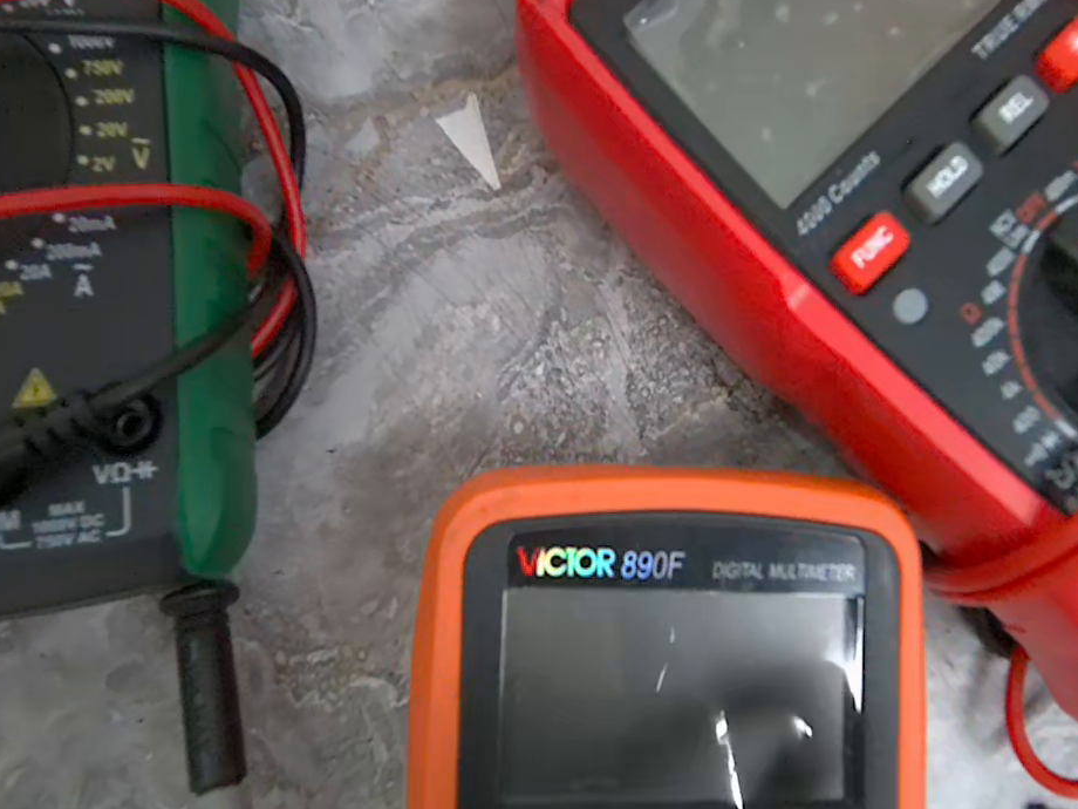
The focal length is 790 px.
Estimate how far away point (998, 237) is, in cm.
11.6
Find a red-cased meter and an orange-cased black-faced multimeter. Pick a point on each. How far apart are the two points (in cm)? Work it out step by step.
Red-cased meter: pixel (862, 102), depth ≈ 11.9 cm
Orange-cased black-faced multimeter: pixel (667, 644), depth ≈ 10.5 cm
Gap in the image plane ≈ 7.8 cm
Depth gap = 11.9 - 10.5 = 1.4 cm
Distance = sqrt(gap in the image plane^2 + depth gap^2) = sqrt(7.8^2 + 1.4^2) = 7.9 cm
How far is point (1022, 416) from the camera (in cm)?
11.3
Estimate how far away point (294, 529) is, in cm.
15.2
